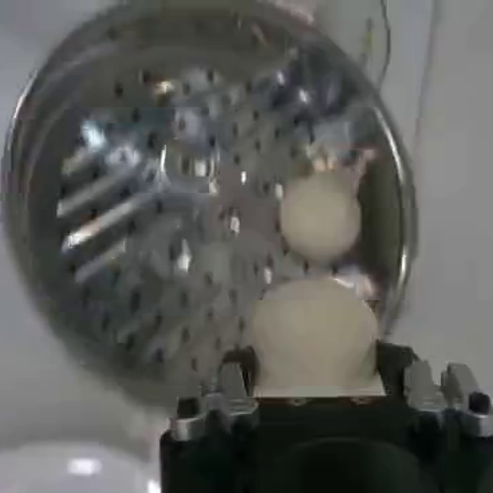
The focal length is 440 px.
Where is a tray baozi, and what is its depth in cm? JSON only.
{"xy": [320, 216], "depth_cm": 36.2}
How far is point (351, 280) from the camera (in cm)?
37.8
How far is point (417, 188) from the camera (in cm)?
63.2
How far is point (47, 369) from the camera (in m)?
0.42
